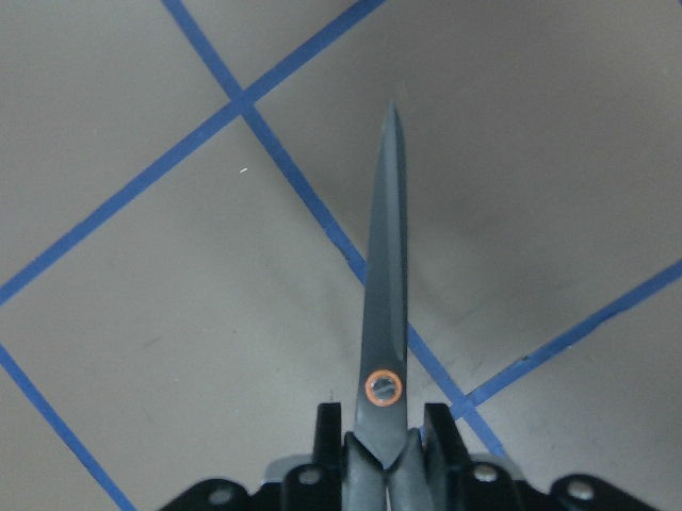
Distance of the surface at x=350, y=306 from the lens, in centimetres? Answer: 32.0 cm.
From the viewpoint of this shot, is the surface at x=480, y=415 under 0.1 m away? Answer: No.
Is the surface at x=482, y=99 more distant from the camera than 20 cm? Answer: Yes.
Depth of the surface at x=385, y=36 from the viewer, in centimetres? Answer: 29.3 cm.
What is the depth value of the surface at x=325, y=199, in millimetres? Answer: 310 mm.
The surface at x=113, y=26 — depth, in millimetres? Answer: 303 mm.
